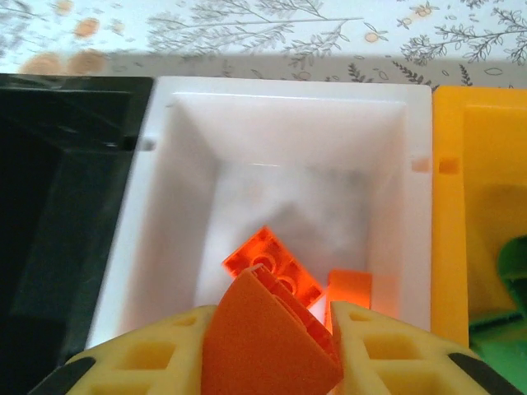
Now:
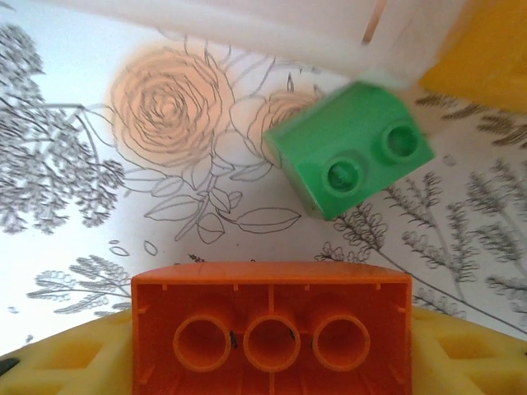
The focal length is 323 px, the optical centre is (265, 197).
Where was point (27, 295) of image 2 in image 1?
out of view
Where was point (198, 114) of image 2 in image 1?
out of view
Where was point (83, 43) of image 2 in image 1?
out of view
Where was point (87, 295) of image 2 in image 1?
out of view
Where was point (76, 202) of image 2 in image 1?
out of view
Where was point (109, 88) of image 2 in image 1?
out of view
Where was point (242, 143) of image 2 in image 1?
out of view
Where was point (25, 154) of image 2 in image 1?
out of view
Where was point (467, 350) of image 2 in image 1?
on the gripper
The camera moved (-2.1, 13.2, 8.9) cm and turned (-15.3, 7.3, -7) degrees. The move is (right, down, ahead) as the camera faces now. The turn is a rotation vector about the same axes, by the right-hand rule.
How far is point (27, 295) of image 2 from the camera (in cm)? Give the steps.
Match in image 1: out of view, so can't triangulate
Depth ≈ 10.4 cm
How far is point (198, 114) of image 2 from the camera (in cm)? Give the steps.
Match in image 1: out of view, so can't triangulate
Depth ≈ 10.6 cm
